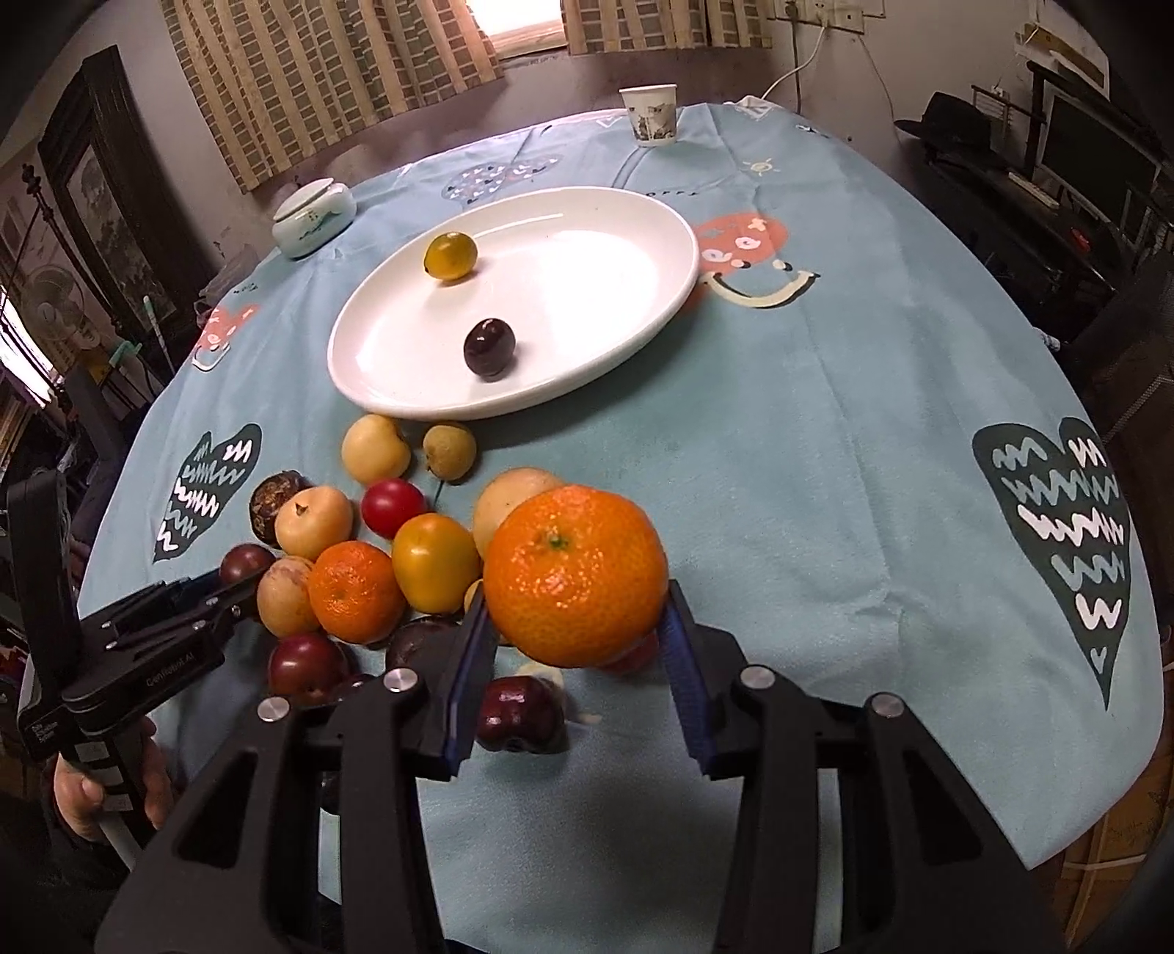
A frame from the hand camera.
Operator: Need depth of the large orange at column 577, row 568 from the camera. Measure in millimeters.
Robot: approx. 100 millimeters
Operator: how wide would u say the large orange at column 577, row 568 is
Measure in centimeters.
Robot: approx. 4.5 centimeters
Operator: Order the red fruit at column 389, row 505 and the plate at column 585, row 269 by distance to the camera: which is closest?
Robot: the red fruit
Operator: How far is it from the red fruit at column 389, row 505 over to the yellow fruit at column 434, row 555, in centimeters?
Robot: approx. 4.4 centimeters
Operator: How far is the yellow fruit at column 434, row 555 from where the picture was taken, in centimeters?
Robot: approx. 16.7 centimeters
